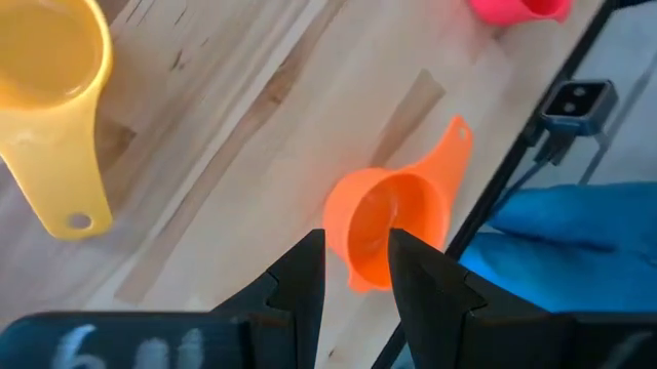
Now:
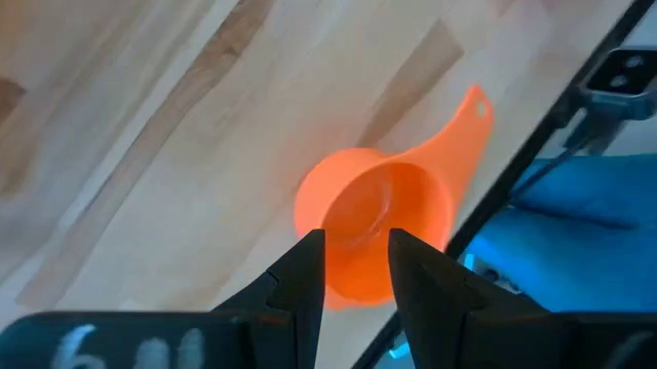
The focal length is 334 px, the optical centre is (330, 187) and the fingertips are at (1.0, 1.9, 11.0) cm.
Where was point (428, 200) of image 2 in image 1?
[427, 205]
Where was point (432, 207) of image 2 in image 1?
[431, 211]
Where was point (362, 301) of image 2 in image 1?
[381, 286]
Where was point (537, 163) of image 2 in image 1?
[517, 175]
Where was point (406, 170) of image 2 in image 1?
[409, 181]
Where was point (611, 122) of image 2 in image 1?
[569, 138]
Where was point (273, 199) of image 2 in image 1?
[305, 211]
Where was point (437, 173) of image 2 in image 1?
[434, 182]
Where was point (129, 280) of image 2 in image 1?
[197, 280]
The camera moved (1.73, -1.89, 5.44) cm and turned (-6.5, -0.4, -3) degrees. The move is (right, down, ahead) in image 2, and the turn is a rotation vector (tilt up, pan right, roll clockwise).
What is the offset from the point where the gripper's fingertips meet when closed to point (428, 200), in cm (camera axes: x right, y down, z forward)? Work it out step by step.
Same point in image 1: (427, 205)
Lens distortion: small
Without the rotation = (427, 205) rotated by (6.5, 0.4, 3) degrees = (429, 172)
Parallax in y = 172 - 200 = -28 px
Pixels from centre = 172 - 187 = -15 px
Depth = (focal length · move down - pixels from centre · move ahead) / parallax = (334 · (-1.89) - (-15) · 5.44) / (-28) = (-631.26 - (-81.6)) / (-28) = -549.66 / (-28) = 19.6 cm
Right of the camera = (x - centre x) · depth / focal length = (428 - 330) · 19.6 / 334 = 5.8 cm
Down from the camera = (y - centre y) · depth / focal length = (200 - 187) · 19.6 / 334 = 0.8 cm
Offset = (right, down, depth) - fingertips = (5.8, 0.8, 19.6) - (1.0, 1.9, 11.0) = (4.8, -1.1, 8.6) cm
Between the fingers? no
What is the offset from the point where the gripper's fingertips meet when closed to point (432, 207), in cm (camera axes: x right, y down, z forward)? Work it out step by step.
Same point in image 1: (431, 211)
Lens distortion: small
Without the rotation = (431, 211) rotated by (6.5, 0.4, 3) degrees = (433, 178)
Parallax in y = 178 - 207 = -29 px
Pixels from centre = 178 - 187 = -9 px
Depth = (focal length · move down - pixels from centre · move ahead) / parallax = (334 · (-1.89) - (-9) · 5.44) / (-29) = (-631.26 - (-48.96)) / (-29) = -582.3 / (-29) = 20.1 cm
Right of the camera = (x - centre x) · depth / focal length = (432 - 330) · 20.1 / 334 = 6.1 cm
Down from the camera = (y - centre y) · depth / focal length = (207 - 187) · 20.1 / 334 = 1.2 cm
Offset = (right, down, depth) - fingertips = (6.1, 1.2, 20.1) - (1.0, 1.9, 11.0) = (5.1, -0.7, 9.1) cm
Between the fingers? no
